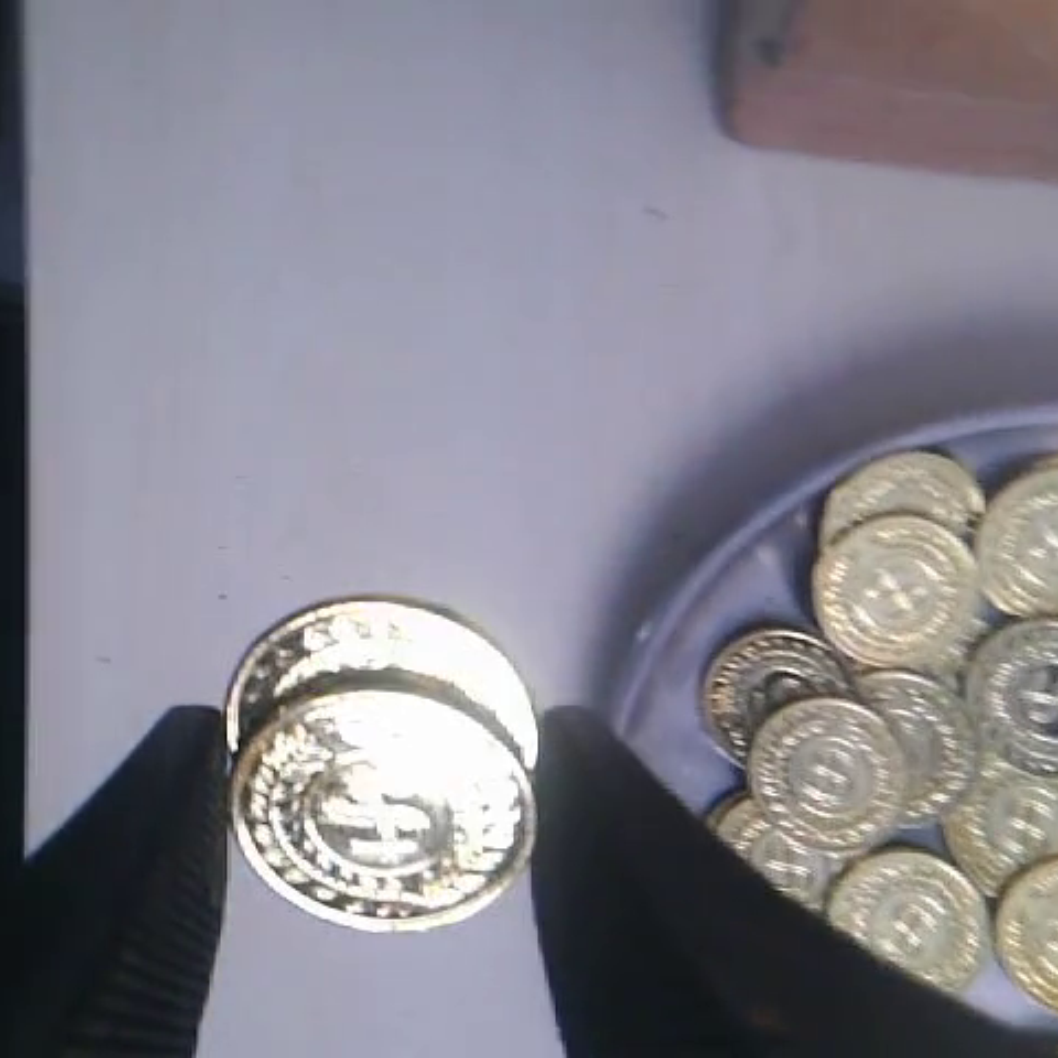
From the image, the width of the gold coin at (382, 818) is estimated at 0.032m.
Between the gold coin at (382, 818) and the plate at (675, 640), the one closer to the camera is the gold coin.
